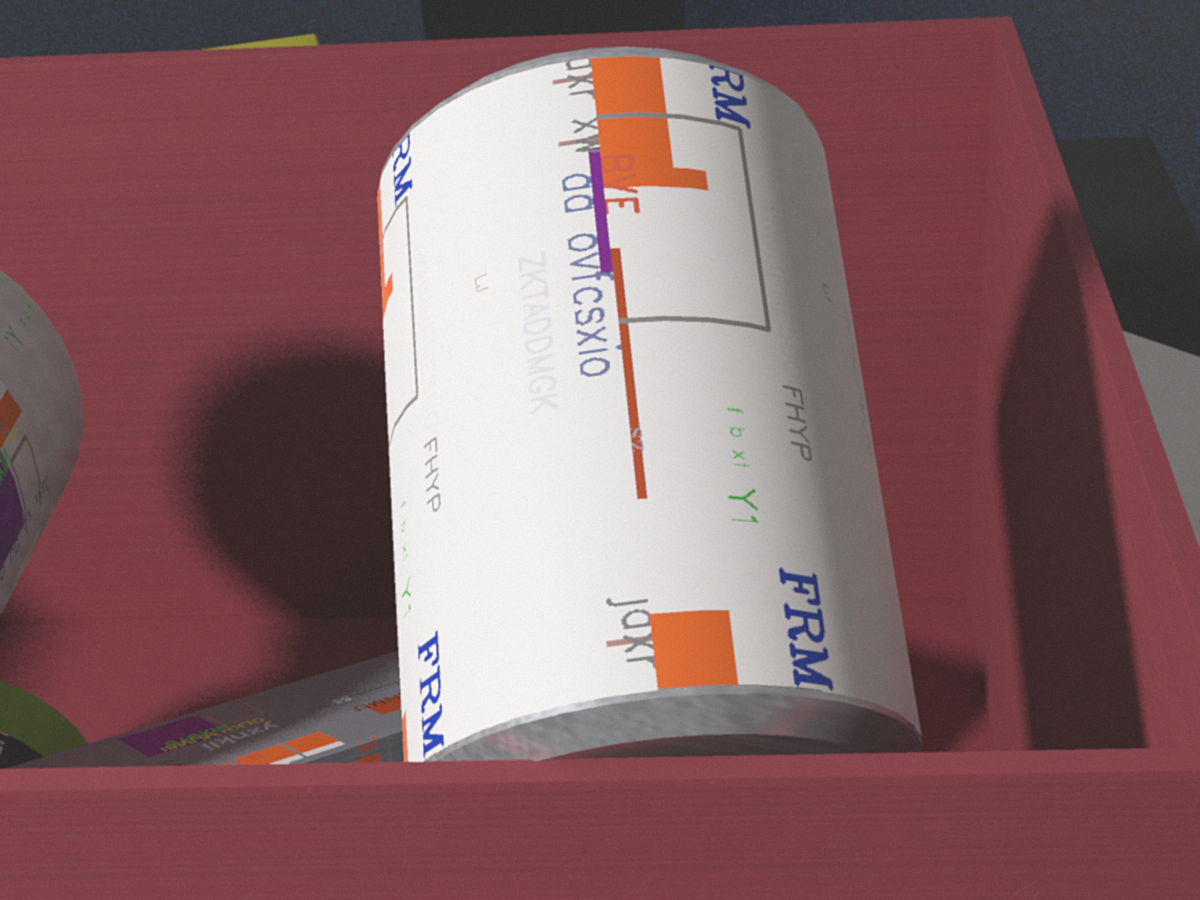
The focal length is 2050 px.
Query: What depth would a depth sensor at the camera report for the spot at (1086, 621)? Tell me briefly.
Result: 37.0 cm.
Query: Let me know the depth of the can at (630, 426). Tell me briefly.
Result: Approximately 27.8 cm.
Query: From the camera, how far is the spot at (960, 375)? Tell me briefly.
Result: 52.3 cm or so.
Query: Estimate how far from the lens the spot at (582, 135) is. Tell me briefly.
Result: I'd say 30.0 cm.
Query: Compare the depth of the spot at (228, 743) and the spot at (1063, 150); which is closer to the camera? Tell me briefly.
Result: The spot at (228, 743).
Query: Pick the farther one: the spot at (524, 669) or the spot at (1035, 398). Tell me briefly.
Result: It's the spot at (1035, 398).
